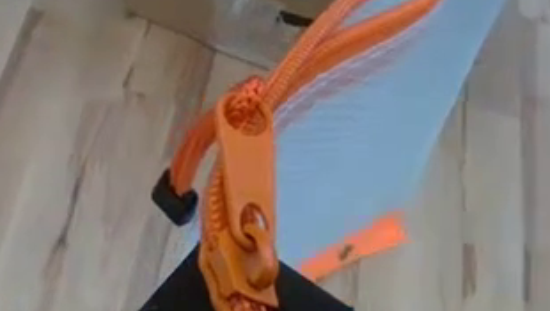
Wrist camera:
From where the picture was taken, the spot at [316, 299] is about 8.0cm away.
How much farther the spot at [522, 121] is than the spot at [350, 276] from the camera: 9.0cm.
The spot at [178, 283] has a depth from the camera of 8.3cm.
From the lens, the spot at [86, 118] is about 40.0cm away.
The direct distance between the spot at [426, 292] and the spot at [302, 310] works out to 35.3cm.
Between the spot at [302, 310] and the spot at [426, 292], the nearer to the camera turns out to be the spot at [302, 310].
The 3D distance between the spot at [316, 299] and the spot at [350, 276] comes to 32.8cm.
